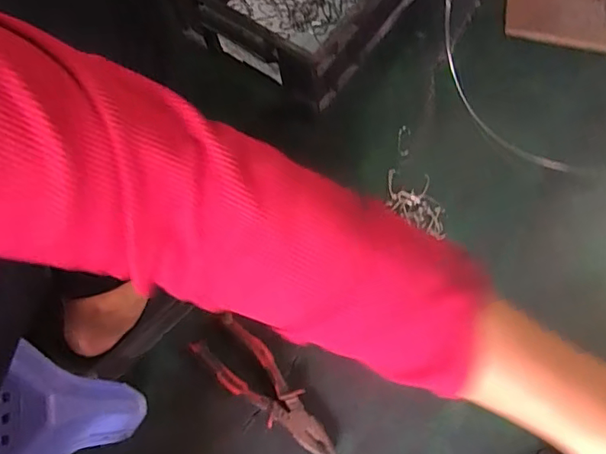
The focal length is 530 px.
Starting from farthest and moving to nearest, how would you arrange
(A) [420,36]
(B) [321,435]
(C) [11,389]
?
1. (A) [420,36]
2. (B) [321,435]
3. (C) [11,389]

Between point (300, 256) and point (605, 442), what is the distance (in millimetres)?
148

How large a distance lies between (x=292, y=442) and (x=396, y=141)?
40.2 cm

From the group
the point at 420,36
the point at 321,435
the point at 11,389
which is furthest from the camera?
the point at 420,36

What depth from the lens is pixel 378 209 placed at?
23.0 centimetres

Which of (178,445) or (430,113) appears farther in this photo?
(430,113)

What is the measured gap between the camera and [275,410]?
0.590m

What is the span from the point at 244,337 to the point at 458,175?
34.8 cm

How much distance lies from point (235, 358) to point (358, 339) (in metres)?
0.423

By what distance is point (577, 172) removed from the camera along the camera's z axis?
66.8 cm

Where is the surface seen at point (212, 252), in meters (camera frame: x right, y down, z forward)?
(-0.036, 0.010, 0.216)

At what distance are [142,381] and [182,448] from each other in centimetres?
9.1

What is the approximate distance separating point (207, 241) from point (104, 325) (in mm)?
391

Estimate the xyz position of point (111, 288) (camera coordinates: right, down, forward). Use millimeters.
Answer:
(-182, 59, 527)

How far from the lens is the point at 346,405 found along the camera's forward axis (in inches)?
23.65

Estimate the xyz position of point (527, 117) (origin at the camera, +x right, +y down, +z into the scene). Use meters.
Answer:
(0.311, -0.152, 0.715)

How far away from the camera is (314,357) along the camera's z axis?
61.6cm

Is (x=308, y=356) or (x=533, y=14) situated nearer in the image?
(x=308, y=356)

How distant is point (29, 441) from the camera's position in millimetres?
475

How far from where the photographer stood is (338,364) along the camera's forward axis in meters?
0.612

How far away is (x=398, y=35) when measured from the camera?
0.785 metres

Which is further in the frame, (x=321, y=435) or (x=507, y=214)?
(x=507, y=214)

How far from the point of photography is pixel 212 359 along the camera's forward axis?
1.987 ft
